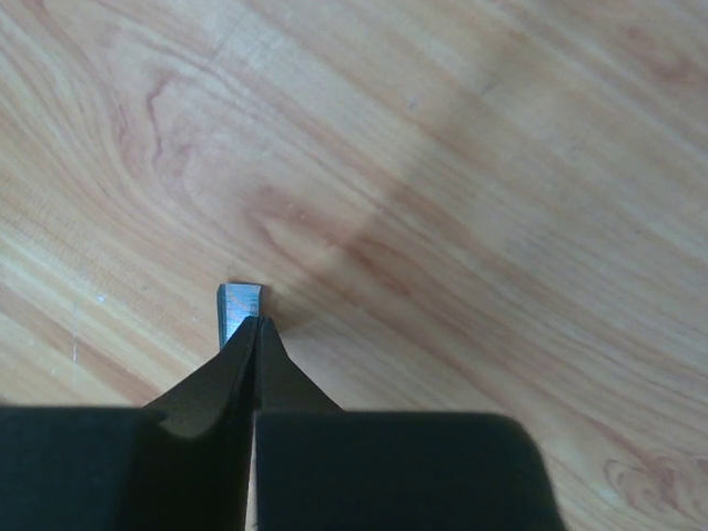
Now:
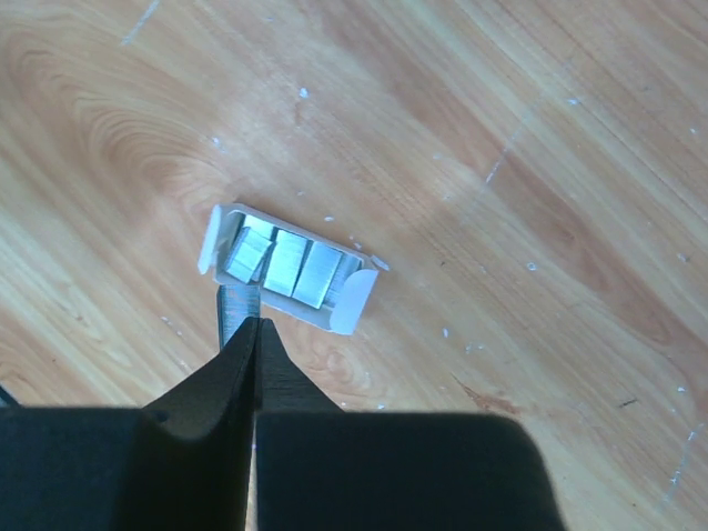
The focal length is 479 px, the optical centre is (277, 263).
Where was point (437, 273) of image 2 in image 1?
hidden
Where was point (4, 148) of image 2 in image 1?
out of view
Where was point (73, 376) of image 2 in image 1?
out of view
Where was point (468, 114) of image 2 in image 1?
[35, 310]
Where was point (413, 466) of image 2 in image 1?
on the gripper
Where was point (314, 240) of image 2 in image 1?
out of view
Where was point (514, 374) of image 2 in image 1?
hidden
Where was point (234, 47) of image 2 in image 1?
out of view
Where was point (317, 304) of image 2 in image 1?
out of view
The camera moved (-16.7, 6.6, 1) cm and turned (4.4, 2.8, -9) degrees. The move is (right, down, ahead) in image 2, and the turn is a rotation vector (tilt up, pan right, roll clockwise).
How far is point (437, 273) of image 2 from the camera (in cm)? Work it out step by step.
In image 1: hidden, so can't triangulate
Depth by eye ≈ 18.3 cm
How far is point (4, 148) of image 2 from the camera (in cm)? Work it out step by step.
In image 1: out of view, so can't triangulate
Depth by eye ≈ 22.2 cm
